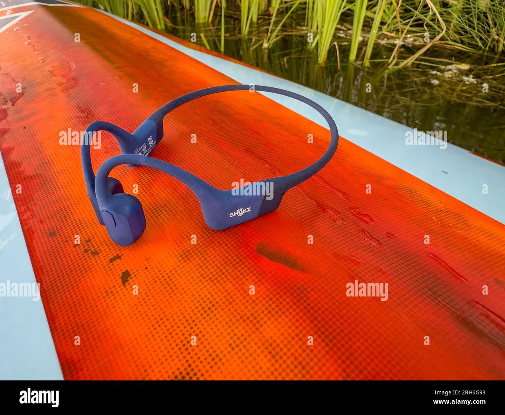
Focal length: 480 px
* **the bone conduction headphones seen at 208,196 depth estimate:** 10.8 in
